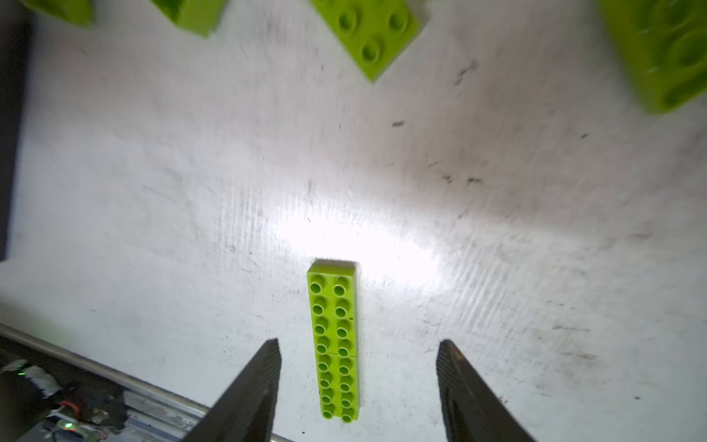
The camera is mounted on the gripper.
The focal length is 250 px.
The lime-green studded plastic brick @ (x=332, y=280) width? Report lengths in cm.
2.9 centimetres

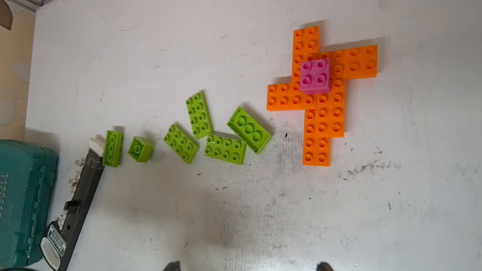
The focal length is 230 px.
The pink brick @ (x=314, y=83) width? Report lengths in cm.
3.0 centimetres

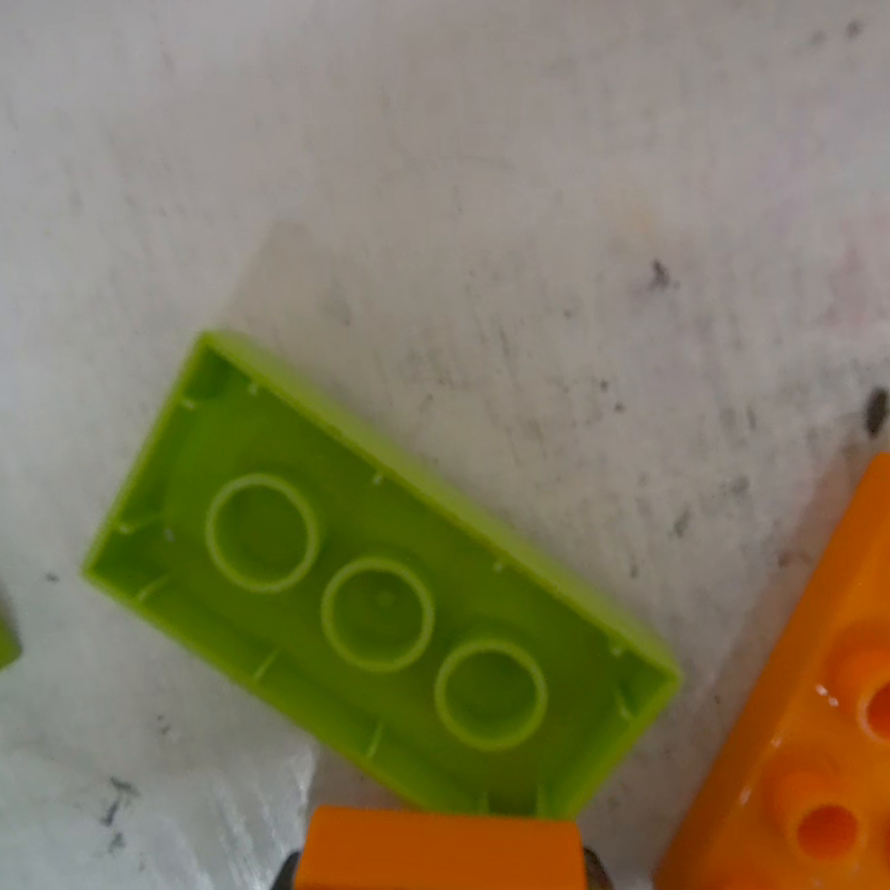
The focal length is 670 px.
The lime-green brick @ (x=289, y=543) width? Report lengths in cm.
3.4 centimetres

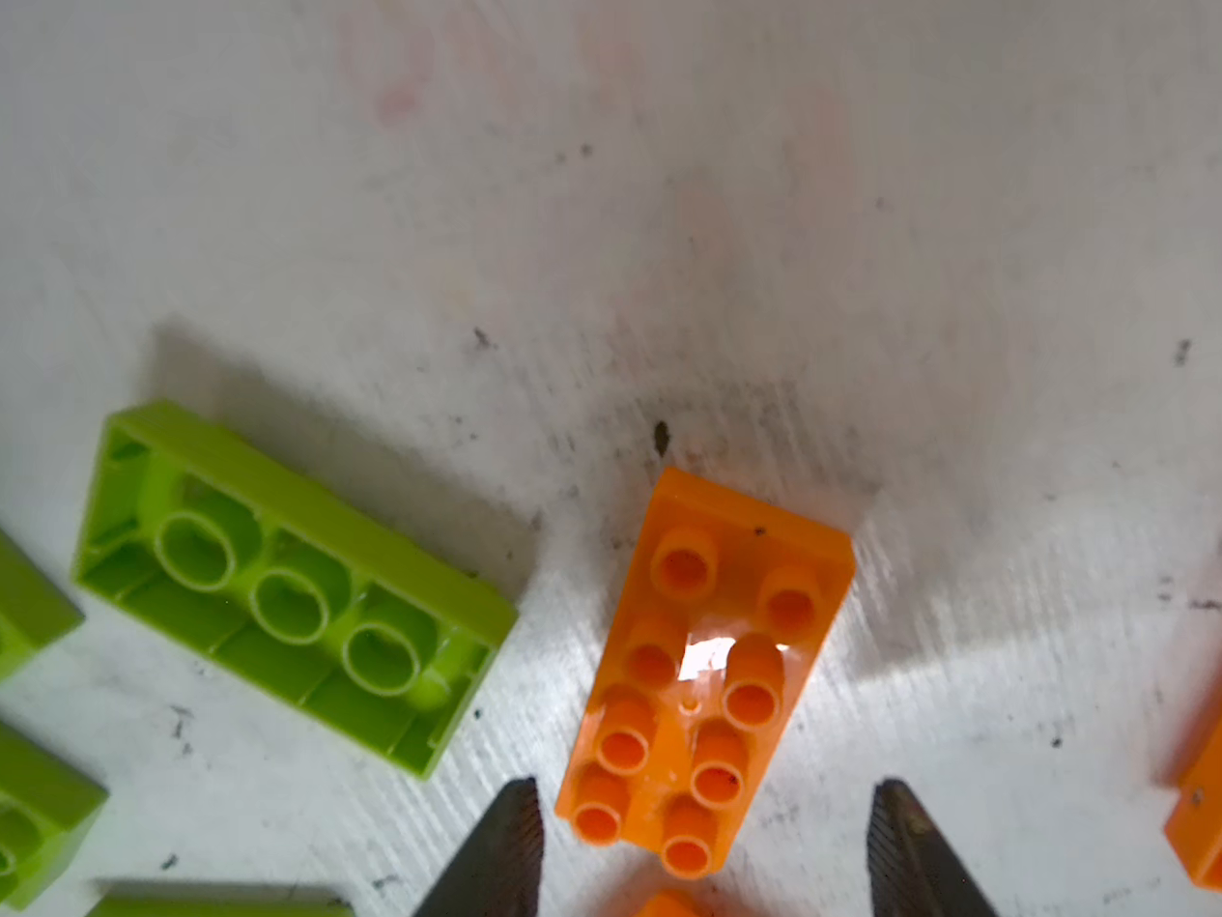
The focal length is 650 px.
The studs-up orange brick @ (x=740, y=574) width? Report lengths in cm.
3.0 centimetres

